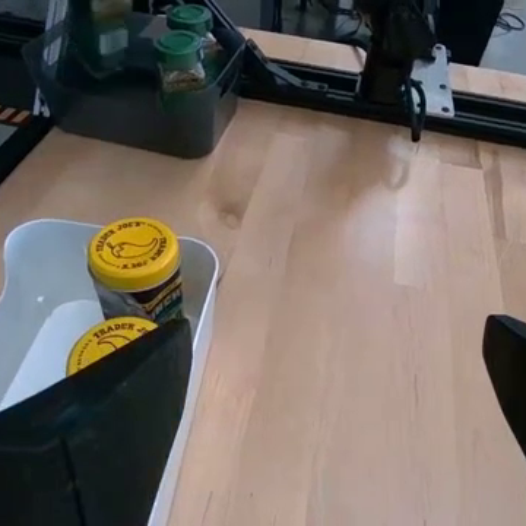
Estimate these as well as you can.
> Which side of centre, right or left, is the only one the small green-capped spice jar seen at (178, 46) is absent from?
right
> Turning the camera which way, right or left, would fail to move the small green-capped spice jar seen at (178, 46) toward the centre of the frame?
right
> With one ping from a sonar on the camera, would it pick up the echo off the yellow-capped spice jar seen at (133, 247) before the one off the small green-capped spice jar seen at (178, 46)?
yes
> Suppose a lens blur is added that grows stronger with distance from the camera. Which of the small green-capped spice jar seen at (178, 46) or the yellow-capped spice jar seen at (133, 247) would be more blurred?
the small green-capped spice jar
